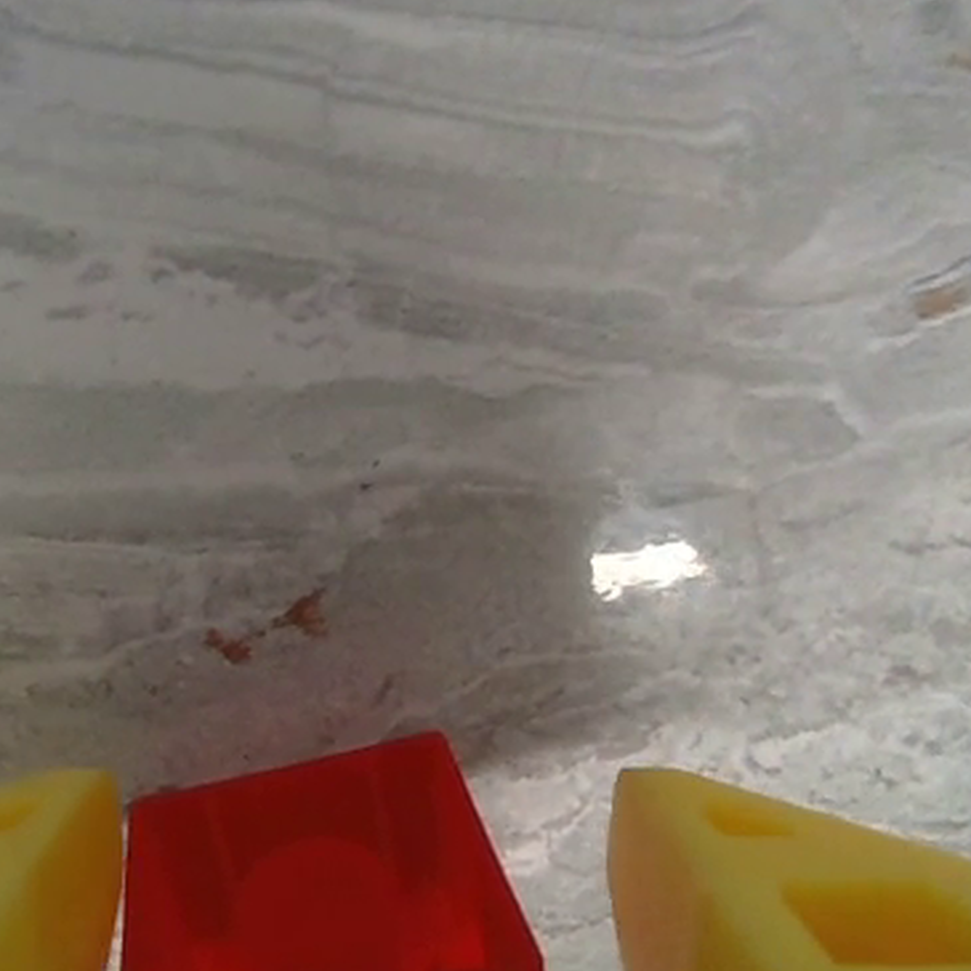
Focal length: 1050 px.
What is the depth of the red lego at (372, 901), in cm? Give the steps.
Actual size ≈ 3.3 cm
Edges: (126, 901), (514, 901)
Apparent size = 514 - 126 = 388 px
Distance from the camera = focal length × actual size / apparent size = 1050 × 3.3 / 388 = 8.9 cm
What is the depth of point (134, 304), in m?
0.088
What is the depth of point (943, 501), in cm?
10.6
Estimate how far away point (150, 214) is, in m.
0.086
